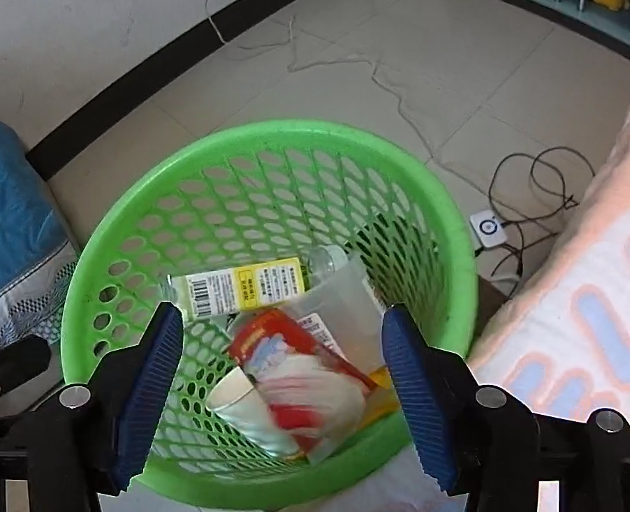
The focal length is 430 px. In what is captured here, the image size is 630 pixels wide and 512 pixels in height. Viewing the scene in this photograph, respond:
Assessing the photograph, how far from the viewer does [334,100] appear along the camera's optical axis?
4.018 feet

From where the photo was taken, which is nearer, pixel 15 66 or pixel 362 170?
pixel 362 170

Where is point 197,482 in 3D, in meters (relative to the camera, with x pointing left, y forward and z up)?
(0.056, 0.190, -0.116)

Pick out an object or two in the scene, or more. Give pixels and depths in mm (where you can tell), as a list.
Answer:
- crumpled white-and-red paper ball (313, 394): 294 mm
- paper cup (244, 401): 313 mm
- clear plastic bottle (244, 290)
- green perforated basket (153, 233): 335 mm

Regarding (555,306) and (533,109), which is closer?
(555,306)

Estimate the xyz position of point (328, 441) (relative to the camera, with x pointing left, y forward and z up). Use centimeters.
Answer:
(-1.1, 28.5, -13.2)

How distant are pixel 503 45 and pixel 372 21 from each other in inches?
19.48

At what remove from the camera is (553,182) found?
3.117 ft

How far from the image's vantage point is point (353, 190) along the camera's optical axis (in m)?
0.334

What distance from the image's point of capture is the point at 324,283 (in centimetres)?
35.4

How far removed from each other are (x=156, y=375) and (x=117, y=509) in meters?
0.925

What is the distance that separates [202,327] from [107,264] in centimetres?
13.0

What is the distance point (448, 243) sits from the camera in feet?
0.743

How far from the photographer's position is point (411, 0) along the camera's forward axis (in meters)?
1.442

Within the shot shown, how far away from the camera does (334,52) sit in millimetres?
1351

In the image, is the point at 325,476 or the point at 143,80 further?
the point at 143,80

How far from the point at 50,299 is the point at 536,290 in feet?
2.745

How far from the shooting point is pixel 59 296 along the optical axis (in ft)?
2.481
